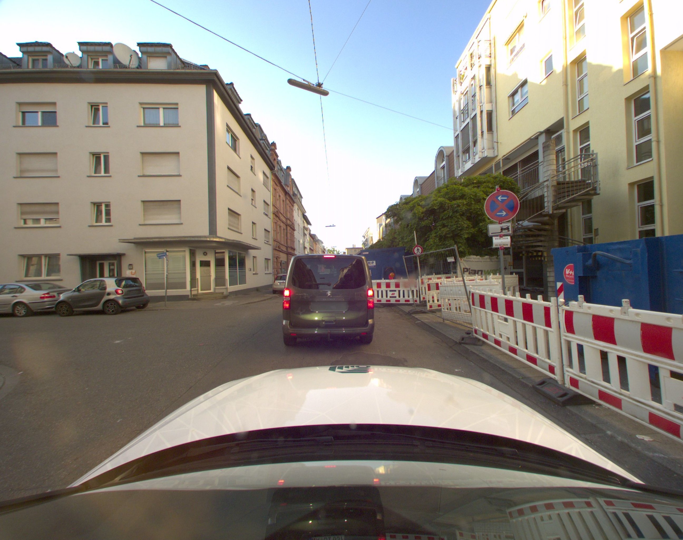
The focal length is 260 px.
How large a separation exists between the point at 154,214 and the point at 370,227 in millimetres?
64857

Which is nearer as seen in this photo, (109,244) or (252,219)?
(109,244)

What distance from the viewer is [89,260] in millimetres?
14258

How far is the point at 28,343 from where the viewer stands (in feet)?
20.5

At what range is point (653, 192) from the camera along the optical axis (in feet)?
25.6

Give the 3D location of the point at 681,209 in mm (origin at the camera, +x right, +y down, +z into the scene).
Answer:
(10074, -1744, 7685)

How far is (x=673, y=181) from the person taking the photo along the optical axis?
7695 mm

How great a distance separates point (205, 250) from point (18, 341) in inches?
377

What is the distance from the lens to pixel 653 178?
25.6ft

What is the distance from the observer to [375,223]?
2634 inches

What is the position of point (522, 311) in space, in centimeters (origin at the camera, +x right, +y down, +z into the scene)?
(247, 60, 357)

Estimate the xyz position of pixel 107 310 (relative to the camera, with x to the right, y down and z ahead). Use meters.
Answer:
(-9.73, 1.69, 10.41)

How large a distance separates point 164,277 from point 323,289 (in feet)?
44.5

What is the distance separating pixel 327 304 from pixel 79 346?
19.7 feet

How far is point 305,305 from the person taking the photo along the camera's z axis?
16.0ft

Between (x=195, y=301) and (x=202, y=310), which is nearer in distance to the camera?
(x=202, y=310)

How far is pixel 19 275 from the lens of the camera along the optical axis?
46.0 ft

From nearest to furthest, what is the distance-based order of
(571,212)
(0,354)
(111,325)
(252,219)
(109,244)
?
(0,354) → (111,325) → (571,212) → (109,244) → (252,219)

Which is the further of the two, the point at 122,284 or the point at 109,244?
the point at 109,244

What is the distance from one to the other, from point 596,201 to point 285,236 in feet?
97.2

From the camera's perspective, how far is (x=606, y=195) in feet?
30.6

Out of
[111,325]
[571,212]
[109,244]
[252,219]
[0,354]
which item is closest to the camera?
[0,354]

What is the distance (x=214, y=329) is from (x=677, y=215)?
1401 centimetres
